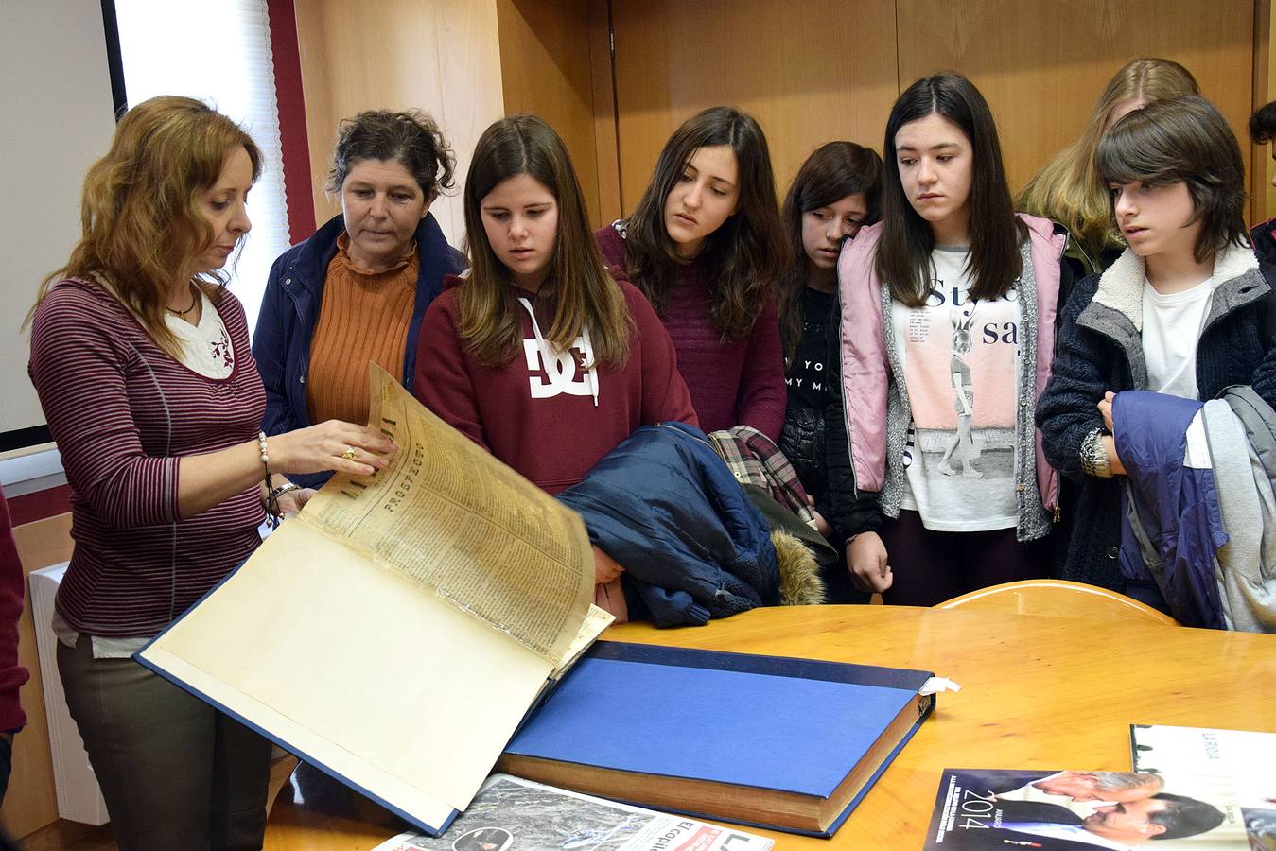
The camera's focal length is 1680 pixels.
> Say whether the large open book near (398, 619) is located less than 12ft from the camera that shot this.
yes
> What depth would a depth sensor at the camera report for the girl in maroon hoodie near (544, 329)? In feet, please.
8.2ft
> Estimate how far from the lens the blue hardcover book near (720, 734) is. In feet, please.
6.3ft
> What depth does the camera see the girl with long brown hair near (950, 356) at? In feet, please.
9.4ft
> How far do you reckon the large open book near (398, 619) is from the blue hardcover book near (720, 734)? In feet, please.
1.3ft
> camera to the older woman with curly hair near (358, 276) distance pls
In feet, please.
9.6ft
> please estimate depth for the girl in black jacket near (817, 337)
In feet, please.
10.3ft
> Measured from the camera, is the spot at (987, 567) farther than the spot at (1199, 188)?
yes
